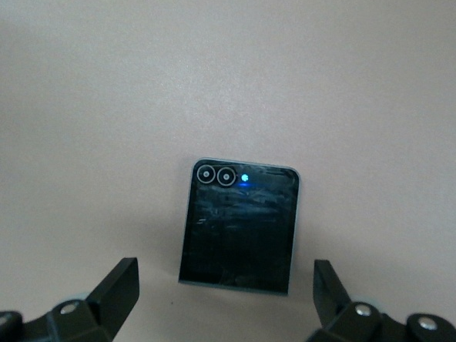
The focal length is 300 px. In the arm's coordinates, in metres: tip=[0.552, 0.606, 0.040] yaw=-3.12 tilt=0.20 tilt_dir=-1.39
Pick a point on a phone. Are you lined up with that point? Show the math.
Phone: at (239, 239)
Going straight down, the gripper lands at: (232, 255)
Offset right in the picture ≈ 0.004 m
Offset up in the picture ≈ 0.009 m
Picture right, in the arm's axes = (cos(yaw), sin(yaw)) = (cos(-3.12), sin(-3.12)) = (-1.000, -0.022)
Picture up, in the arm's axes = (-sin(yaw), cos(yaw)) = (0.022, -1.000)
Move = offset right × picture right + offset up × picture up = 0.004 × (-1.000, -0.022) + 0.009 × (0.022, -1.000) = (-0.004, -0.009) m
New position = tip + move = (0.552, 0.606) + (-0.004, -0.009) = (0.548, 0.597) m
Length of the move = √((-0.004)² + (-0.009)²) = 0.010 m
Lined up (within 0.02 m)? 0.010 < 0.02, so yes
